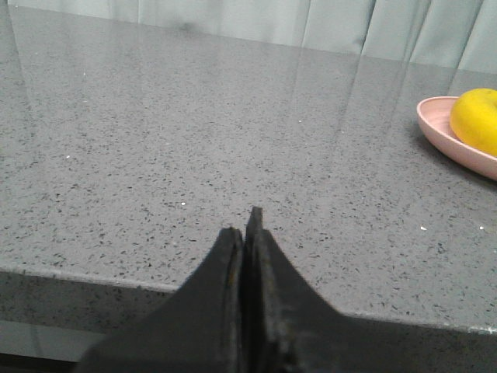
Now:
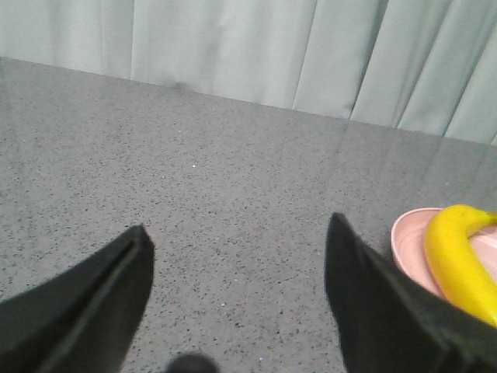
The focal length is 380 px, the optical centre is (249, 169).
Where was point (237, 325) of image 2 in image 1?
[266, 169]
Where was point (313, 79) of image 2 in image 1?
[322, 13]
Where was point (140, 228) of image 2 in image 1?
on the gripper
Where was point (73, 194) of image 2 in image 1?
[88, 86]
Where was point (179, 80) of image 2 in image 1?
[187, 21]
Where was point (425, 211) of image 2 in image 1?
[446, 100]
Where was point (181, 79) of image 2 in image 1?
[188, 20]
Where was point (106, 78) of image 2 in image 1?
[113, 22]
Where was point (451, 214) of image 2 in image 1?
[477, 93]
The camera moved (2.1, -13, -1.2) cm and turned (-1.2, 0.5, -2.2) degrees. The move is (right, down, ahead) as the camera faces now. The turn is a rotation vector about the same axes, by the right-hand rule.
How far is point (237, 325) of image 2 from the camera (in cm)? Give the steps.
Match in image 1: (266, 169)
Lens distortion: small
Without the rotation = (266, 169) rotated by (1.2, -0.5, 2.2) degrees = (263, 162)
Parallax in y = 162 - 325 = -163 px
Pixels from centre = 162 - 169 = -7 px
Depth = (focal length × move down - pixels from centre × move ahead) / parallax = (380 × (-13) - (-7) × (-1.2)) / (-163) = (-4940 - 8.4) / (-163) = -4948.4 / (-163) = 30.4 cm
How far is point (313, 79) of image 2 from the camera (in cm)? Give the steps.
Match in image 1: (322, 13)
Lens distortion: small
Without the rotation = (322, 13) rotated by (1.2, -0.5, 2.2) degrees = (325, 7)
Parallax in y = 7 - 79 = -72 px
Pixels from centre = 7 - 169 = -162 px
Depth = (focal length × move down - pixels from centre × move ahead) / parallax = (380 × (-13) - (-162) × (-1.2)) / (-72) = (-4940 - 194.4) / (-72) = -5134.4 / (-72) = 71.3 cm
